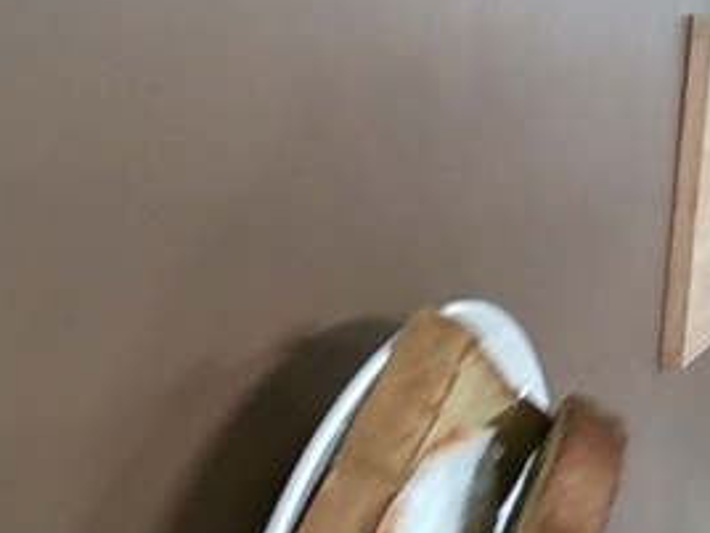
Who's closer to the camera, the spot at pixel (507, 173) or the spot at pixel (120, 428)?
The spot at pixel (120, 428)

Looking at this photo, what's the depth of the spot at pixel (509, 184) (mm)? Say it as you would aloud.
Four hundred four millimetres

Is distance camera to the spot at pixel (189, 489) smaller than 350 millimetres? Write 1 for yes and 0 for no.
1

